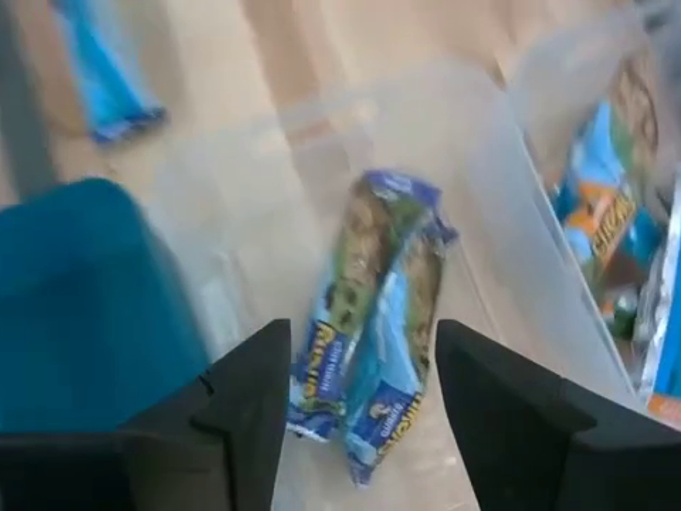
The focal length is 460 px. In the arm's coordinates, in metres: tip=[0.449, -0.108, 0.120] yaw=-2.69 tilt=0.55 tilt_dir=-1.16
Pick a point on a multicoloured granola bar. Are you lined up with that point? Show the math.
Multicoloured granola bar: at (379, 307)
Where the gripper would land: (336, 340)
Gap right in the image ≈ 0.020 m
Gap up in the image ≈ 0.016 m
Image right, in the arm's axes = (cos(yaw), sin(yaw)) = (cos(-2.69), sin(-2.69)) = (-0.900, -0.436)
Image up, in the arm's axes = (-sin(yaw), cos(yaw)) = (0.436, -0.900)
Move = gap right × image right + gap up × image up = 0.020 × (-0.900, -0.436) + 0.016 × (0.436, -0.900) = (-0.011, -0.023) m
Target = tip + move = (0.449, -0.108) + (-0.011, -0.023) = (0.438, -0.131) m
Distance to move = √((-0.011)² + (-0.023)²) = 0.025 m
Lined up (within 0.02 m)? 0.025 ≥ 0.02, so no
